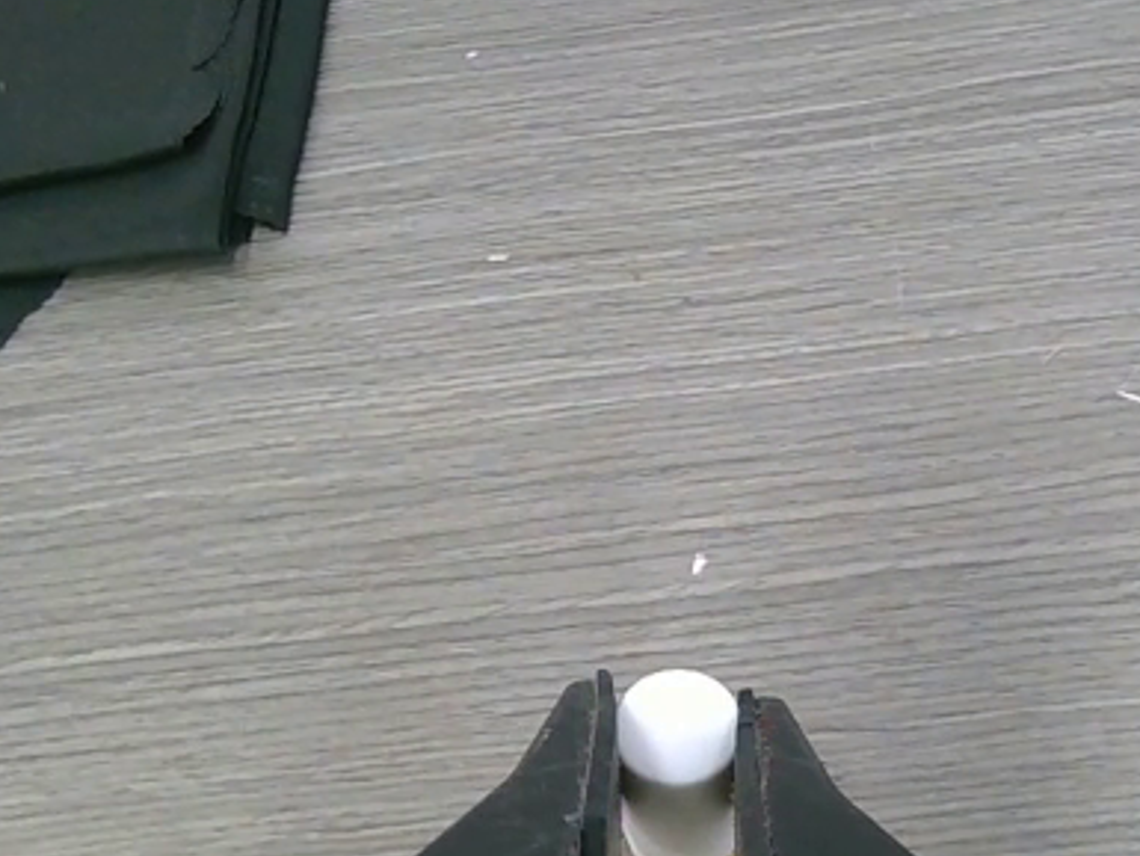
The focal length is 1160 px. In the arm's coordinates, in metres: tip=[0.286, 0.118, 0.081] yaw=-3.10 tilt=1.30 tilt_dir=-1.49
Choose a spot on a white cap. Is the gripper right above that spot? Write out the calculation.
White cap: at (673, 733)
Spot straight below the gripper: (690, 731)
Gap right in the image ~ 0.000 m
Gap up in the image ~ -0.004 m
Image right, in the arm's axes = (cos(yaw), sin(yaw)) = (cos(-3.10), sin(-3.10)) = (-0.999, -0.042)
Image up, in the arm's axes = (-sin(yaw), cos(yaw)) = (0.042, -0.999)
Move = gap right * image right + gap up * image up = 0.000 * (-0.999, -0.042) + (-0.004) * (0.042, -0.999) = (0.000, 0.004) m
Target = tip + move = (0.286, 0.118) + (0.000, 0.004) = (0.286, 0.122) m
Length of the move = sqrt(0.000**2 + 0.004**2) = 0.004 m
Lined up (within 0.02 m)? 0.004 < 0.02, so yes
